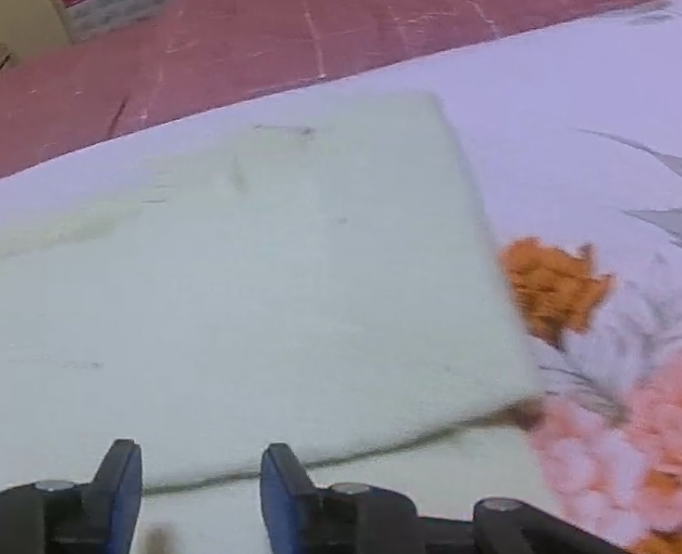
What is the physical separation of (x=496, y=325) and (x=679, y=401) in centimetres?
5.7

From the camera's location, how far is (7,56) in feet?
7.37

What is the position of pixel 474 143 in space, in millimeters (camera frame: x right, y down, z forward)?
(58, -56, 287)

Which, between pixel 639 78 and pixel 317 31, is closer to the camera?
pixel 639 78

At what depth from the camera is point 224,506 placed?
6.97 inches

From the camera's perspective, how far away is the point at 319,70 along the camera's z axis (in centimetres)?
107.0

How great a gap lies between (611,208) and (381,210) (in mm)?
84

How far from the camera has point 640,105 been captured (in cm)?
28.0

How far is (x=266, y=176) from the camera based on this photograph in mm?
278

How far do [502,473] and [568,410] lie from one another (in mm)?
28

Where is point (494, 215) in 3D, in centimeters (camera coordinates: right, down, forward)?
(5.6, -2.2, 24.8)

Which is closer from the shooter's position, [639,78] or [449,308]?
[449,308]

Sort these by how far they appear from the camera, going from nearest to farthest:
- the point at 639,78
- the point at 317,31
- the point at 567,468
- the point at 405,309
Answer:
the point at 567,468, the point at 405,309, the point at 639,78, the point at 317,31

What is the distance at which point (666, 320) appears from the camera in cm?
19.4

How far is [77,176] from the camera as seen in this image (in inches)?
13.64

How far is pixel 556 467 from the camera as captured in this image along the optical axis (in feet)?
0.56

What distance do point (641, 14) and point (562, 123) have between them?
0.420ft

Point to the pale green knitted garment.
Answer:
(125, 315)
